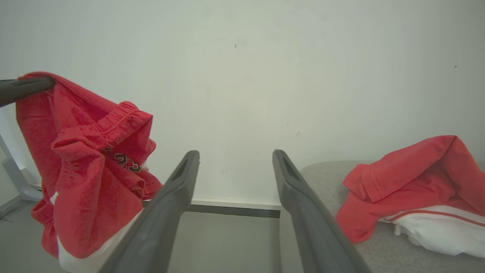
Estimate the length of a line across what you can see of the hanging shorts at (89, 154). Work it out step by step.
Physical size ≈ 15.9 cm
Opposite edges: (79, 85), (103, 244)
Apparent size = √((103 − 79)² + (244 − 85)²) = 161 px
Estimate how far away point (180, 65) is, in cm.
50.9
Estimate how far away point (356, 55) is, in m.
0.44
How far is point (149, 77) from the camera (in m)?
0.54
